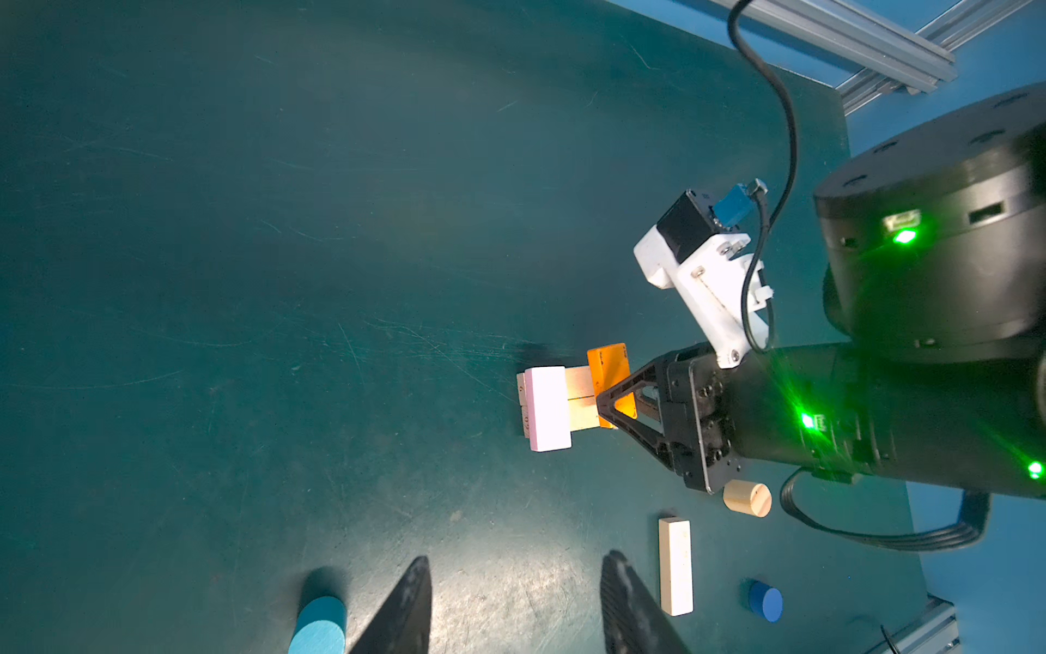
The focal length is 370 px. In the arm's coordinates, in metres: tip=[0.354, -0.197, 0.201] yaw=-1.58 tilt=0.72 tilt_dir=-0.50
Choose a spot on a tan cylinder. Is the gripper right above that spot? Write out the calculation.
Tan cylinder: pixel (746, 496)
Spot straight below the gripper: (415, 467)
Gap right in the picture ≈ 0.312 m
Gap up in the picture ≈ -0.040 m
Picture right, in the arm's axes = (cos(yaw), sin(yaw)) = (cos(-1.58), sin(-1.58)) = (-0.009, -1.000)
Picture up, in the arm's axes = (-sin(yaw), cos(yaw)) = (1.000, -0.009)
Move = gap right × picture right + gap up × picture up = 0.312 × (-0.009, -1.000) + (-0.040) × (1.000, -0.009) = (-0.043, -0.312) m
New position = tip + move = (0.354, -0.197) + (-0.043, -0.312) = (0.311, -0.509) m
Distance to move = √((-0.043)² + (-0.312)²) = 0.315 m
Lined up (within 0.02 m)? 0.315 ≥ 0.02, so no
